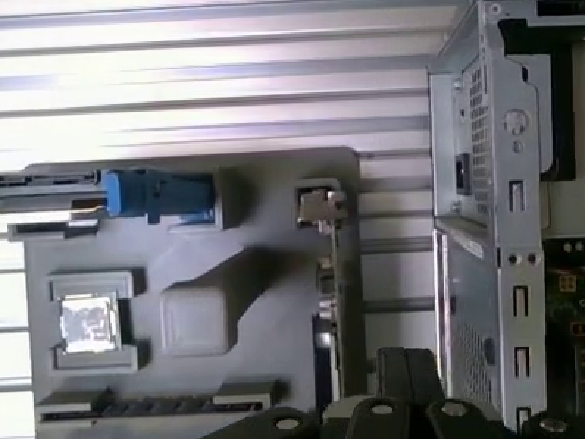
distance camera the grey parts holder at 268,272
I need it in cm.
38.0 centimetres
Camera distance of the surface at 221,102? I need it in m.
0.382 metres
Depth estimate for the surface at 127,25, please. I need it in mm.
386 millimetres
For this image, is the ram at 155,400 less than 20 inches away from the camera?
Yes
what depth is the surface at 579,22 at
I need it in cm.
19.8 centimetres
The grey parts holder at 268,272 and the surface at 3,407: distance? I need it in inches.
7.8 inches
